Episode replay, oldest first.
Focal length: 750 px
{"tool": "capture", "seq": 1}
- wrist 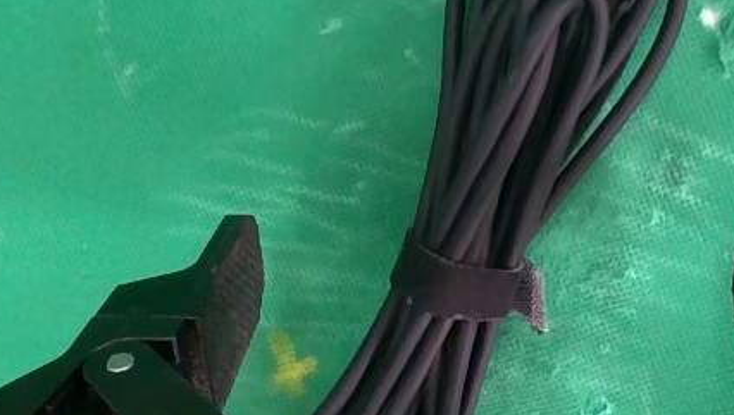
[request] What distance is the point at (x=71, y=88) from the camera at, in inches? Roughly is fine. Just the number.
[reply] 7
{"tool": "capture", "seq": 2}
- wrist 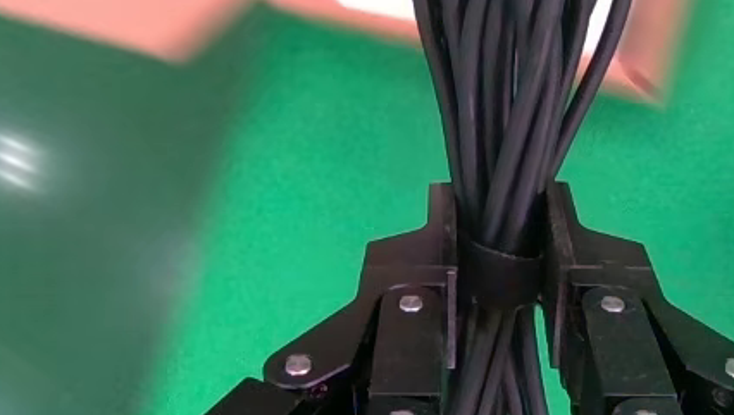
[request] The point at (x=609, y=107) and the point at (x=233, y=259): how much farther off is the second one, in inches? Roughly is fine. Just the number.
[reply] 4
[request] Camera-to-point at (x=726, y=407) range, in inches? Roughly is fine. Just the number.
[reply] 4
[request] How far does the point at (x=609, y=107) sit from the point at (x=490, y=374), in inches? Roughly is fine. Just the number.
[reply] 7
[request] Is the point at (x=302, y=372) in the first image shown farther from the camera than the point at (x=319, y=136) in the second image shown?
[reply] No.
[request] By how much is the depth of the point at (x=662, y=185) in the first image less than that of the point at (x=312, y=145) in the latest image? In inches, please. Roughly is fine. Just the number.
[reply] 7
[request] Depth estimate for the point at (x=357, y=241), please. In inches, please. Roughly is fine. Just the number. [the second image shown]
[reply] 14
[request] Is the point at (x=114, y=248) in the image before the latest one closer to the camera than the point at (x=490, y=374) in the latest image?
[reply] No.
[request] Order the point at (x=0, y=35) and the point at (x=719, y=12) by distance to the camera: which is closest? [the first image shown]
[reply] point at (x=719, y=12)
